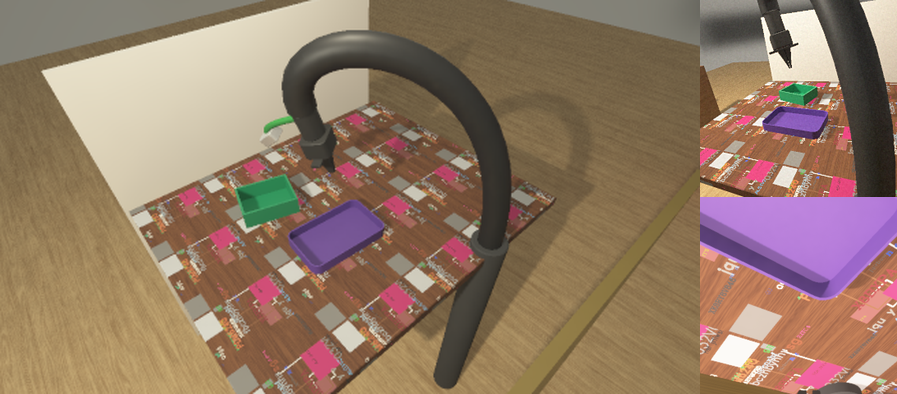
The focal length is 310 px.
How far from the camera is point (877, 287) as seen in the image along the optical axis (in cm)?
37.6

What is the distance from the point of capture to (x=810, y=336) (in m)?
0.428

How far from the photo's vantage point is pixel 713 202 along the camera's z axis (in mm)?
289

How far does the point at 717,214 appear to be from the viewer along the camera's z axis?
0.973 feet

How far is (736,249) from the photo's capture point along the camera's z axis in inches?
12.19

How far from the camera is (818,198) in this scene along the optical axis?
291mm

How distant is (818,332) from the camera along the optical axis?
42.4cm

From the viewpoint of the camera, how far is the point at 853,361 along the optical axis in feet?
1.559
